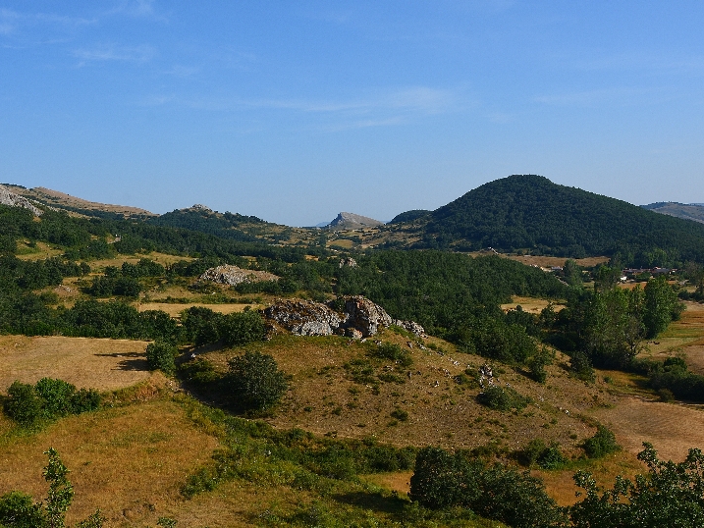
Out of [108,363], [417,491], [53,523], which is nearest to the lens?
[53,523]

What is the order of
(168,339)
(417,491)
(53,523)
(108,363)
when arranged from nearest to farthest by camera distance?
(53,523) → (417,491) → (108,363) → (168,339)

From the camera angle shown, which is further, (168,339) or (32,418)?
(168,339)

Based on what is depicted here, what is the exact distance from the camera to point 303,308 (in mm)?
62552

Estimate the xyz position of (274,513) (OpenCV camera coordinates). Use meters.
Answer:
(-4.60, 14.81, 29.08)

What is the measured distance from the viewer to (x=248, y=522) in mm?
27869

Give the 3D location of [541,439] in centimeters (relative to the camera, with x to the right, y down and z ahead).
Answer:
(1888, 1755, 4953)

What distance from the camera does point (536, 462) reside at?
46188 mm

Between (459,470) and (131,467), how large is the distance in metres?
22.7

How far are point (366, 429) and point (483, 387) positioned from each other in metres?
17.6

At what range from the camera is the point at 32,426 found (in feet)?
127

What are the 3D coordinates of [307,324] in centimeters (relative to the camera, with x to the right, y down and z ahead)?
(-546, 751, 6062)

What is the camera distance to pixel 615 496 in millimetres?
22020

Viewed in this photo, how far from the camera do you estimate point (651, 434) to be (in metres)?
57.6

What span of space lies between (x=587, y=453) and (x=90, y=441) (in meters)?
45.5

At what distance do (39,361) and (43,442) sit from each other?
17.1 m

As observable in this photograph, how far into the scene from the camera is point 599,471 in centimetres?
4648

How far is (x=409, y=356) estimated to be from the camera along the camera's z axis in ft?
191

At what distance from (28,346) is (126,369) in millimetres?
13327

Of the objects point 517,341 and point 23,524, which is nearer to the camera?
point 23,524

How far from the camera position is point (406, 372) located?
55.6 meters

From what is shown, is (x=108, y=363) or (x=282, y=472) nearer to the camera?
(x=282, y=472)

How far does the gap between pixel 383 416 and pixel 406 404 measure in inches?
133
